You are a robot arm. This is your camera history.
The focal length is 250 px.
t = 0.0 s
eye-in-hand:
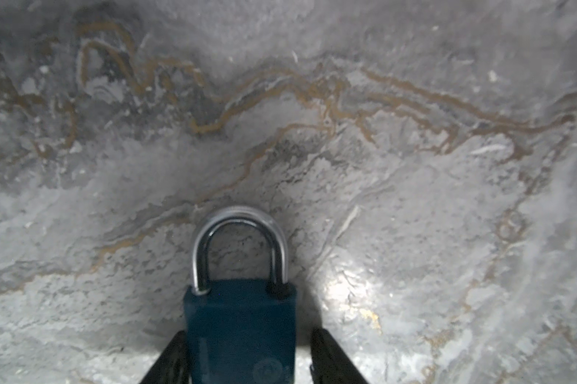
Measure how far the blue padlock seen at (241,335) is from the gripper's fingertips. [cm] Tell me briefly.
About 1.6 cm.
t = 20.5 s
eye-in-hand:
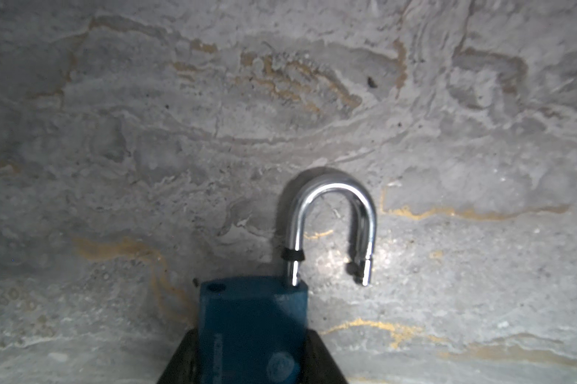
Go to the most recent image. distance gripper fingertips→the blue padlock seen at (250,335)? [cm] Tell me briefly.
Something like 1.8 cm.
